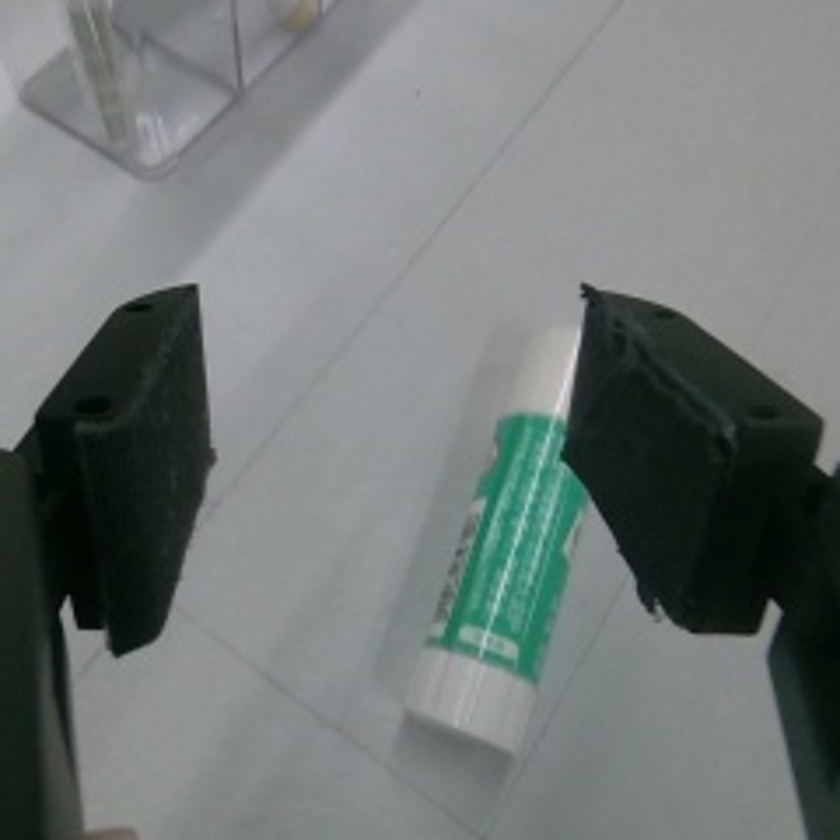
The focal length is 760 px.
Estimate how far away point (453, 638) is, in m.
0.157
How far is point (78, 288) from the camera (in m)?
0.211
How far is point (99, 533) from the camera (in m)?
0.082
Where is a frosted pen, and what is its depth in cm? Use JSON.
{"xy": [477, 673], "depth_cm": 15.3}
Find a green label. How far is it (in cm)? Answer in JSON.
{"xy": [505, 572], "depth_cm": 16.0}
